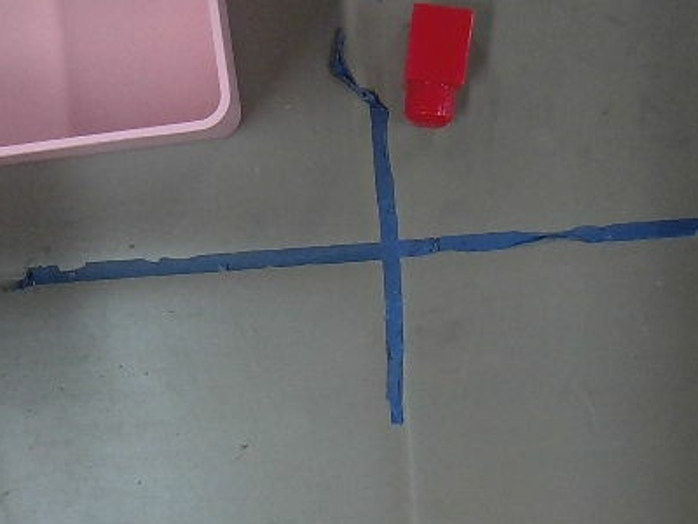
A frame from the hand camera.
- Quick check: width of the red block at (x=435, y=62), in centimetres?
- 3.1cm.
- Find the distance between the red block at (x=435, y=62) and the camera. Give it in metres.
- 0.414m.
